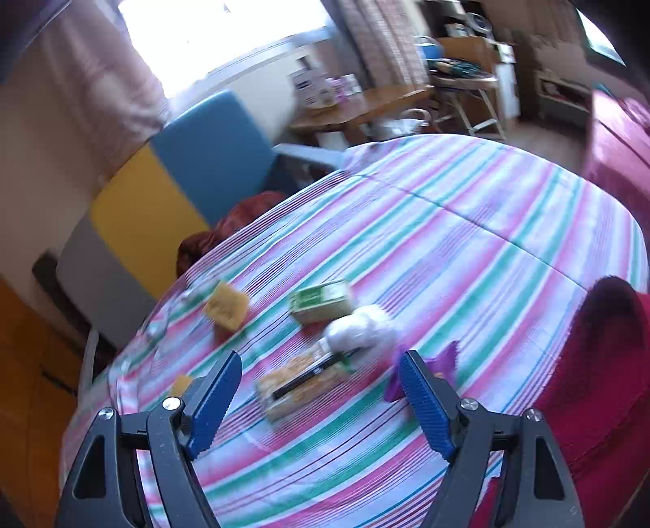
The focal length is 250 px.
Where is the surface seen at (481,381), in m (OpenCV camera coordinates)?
(0.140, 0.085, 0.171)

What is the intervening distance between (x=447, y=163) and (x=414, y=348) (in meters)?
0.361

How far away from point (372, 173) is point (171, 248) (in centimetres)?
77.9

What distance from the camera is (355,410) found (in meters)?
0.210

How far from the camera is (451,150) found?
403 millimetres

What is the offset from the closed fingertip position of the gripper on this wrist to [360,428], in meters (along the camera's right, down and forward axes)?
(0.036, 0.094, 0.067)

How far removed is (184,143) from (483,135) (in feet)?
5.626

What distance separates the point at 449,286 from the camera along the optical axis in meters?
0.246

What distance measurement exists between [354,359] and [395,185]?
1.020 ft

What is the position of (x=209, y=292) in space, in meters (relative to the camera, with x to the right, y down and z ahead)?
(-0.197, 0.016, 0.417)

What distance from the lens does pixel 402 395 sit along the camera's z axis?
7.47 inches

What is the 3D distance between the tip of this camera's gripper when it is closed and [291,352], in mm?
164

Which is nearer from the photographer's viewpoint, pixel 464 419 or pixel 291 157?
pixel 464 419

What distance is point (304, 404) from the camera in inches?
9.05

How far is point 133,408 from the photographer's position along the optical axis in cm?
33.1

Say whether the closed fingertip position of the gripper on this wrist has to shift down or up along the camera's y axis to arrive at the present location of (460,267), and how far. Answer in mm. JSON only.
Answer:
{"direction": "up", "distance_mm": 55}

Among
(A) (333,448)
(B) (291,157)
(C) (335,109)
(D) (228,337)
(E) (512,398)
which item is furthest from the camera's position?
(C) (335,109)

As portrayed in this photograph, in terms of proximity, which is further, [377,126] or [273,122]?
[273,122]

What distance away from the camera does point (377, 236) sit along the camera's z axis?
344 millimetres

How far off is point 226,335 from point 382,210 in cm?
30.7

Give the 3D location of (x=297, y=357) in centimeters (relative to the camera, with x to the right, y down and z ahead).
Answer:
(-2.4, 7.7, 25.4)

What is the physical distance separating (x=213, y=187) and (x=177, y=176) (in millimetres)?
148

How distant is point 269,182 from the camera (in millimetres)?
888

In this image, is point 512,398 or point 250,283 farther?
point 250,283

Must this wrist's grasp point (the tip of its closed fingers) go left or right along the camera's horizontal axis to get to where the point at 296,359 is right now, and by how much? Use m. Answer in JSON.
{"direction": "left", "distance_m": 0.025}

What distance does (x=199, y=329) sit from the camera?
382 millimetres

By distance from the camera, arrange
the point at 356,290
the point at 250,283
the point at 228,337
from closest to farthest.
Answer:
the point at 356,290 < the point at 228,337 < the point at 250,283
